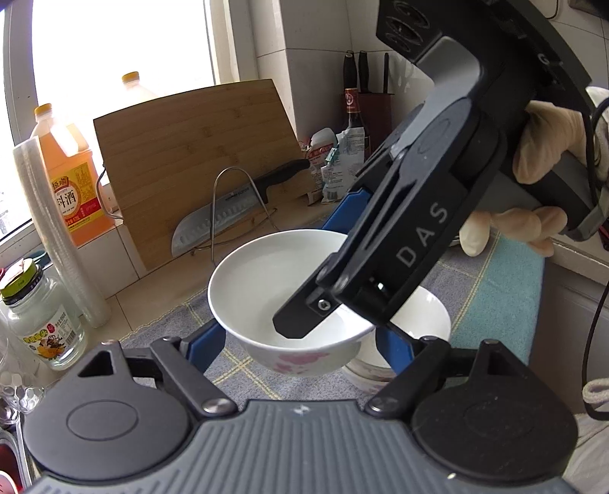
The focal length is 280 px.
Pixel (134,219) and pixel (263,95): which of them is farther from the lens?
pixel (263,95)

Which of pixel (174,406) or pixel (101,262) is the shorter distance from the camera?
pixel (174,406)

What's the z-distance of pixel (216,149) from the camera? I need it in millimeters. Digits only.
428

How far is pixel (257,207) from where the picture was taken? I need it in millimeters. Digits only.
470

